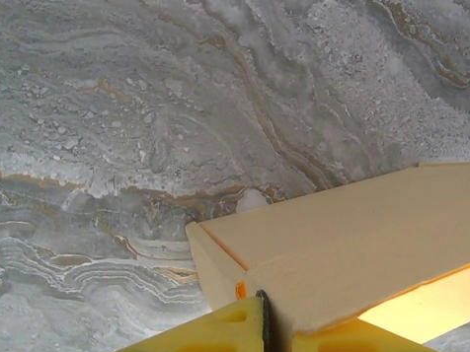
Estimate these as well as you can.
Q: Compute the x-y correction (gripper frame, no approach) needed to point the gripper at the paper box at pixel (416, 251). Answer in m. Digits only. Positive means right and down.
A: (0.036, -0.011)
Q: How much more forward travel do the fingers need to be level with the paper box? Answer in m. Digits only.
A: 0.012
